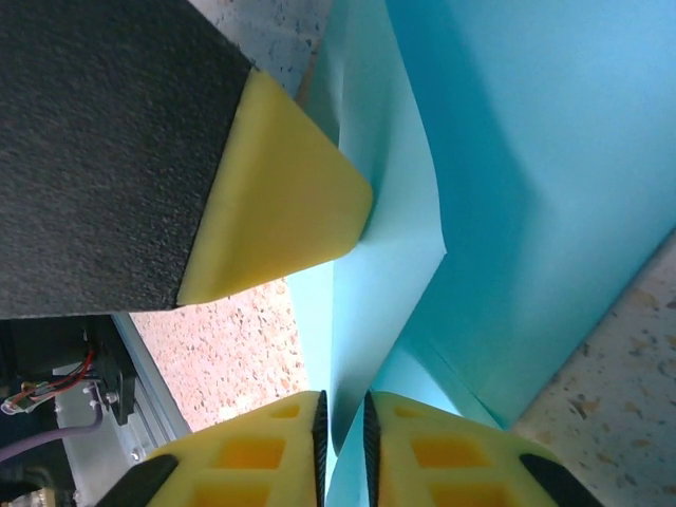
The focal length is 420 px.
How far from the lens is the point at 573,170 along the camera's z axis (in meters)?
0.074

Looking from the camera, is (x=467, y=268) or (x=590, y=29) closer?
(x=590, y=29)

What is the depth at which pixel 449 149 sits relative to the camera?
9.2 cm

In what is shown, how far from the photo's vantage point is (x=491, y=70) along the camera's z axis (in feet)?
0.269

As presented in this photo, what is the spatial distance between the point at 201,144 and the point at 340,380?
64mm

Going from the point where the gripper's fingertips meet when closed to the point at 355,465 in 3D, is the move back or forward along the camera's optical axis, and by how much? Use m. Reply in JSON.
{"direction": "forward", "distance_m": 0.028}

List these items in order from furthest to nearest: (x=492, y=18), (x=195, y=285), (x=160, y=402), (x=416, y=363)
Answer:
(x=160, y=402), (x=416, y=363), (x=492, y=18), (x=195, y=285)

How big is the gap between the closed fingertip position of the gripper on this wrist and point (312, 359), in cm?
5.0

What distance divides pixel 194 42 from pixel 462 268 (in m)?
0.069

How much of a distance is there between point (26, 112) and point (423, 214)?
0.068 metres

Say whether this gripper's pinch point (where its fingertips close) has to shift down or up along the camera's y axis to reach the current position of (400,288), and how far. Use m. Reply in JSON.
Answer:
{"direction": "up", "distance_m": 0.028}

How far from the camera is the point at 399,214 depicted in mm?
89

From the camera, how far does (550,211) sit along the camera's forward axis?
0.255 ft

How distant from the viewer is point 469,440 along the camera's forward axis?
68 mm

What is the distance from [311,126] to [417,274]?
4.1 cm

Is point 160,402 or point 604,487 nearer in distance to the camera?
point 604,487

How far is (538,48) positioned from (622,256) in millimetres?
40

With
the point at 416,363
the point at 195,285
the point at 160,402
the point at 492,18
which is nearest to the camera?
the point at 195,285

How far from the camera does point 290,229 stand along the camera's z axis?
6.9cm

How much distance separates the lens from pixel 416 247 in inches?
3.47

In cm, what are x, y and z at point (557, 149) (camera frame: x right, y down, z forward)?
(4.0, -2.0, 7.5)

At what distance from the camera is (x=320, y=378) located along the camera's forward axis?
0.140 m

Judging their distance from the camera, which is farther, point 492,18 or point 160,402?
point 160,402

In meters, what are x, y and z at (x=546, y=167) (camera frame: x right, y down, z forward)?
(0.039, -0.017, 0.077)

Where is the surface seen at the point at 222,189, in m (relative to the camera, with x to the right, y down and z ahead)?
(-0.016, -0.009, 0.056)

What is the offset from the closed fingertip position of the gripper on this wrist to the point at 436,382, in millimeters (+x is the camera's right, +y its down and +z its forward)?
(23, -3, 10)
